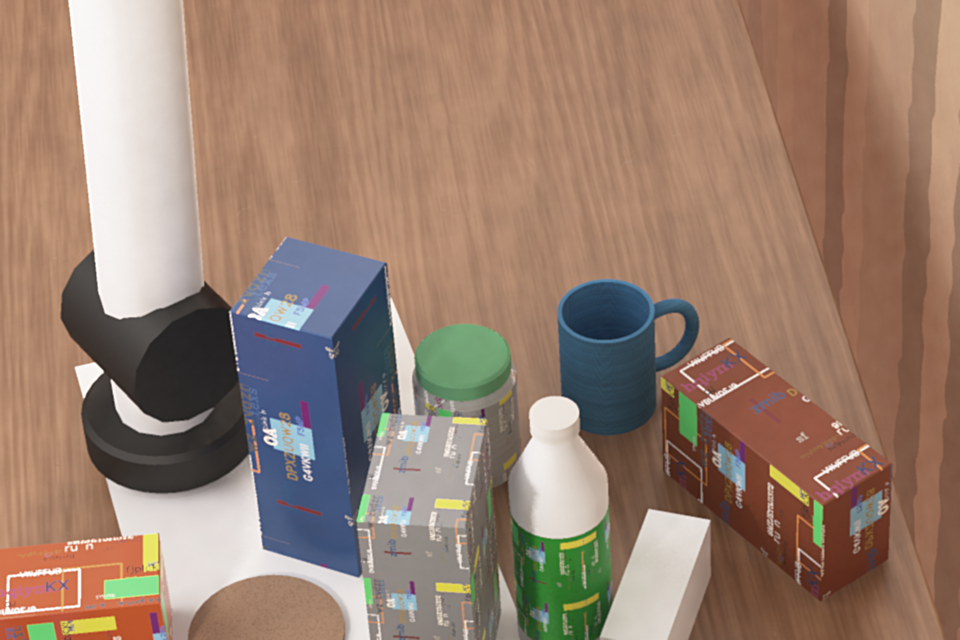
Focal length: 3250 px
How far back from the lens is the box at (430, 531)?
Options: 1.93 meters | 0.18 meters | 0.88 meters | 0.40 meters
1.93 meters
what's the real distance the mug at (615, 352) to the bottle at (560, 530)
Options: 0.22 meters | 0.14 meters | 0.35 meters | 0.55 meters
0.22 meters
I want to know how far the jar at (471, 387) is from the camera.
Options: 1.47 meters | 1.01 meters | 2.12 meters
2.12 meters
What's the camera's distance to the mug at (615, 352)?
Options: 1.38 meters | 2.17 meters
2.17 meters
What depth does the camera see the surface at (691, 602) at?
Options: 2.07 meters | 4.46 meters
2.07 meters
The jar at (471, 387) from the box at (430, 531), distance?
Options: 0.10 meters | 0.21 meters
0.21 meters
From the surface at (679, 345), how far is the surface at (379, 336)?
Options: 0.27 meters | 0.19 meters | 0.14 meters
0.27 meters
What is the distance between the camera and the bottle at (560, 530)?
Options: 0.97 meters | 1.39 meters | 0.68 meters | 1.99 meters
1.99 meters
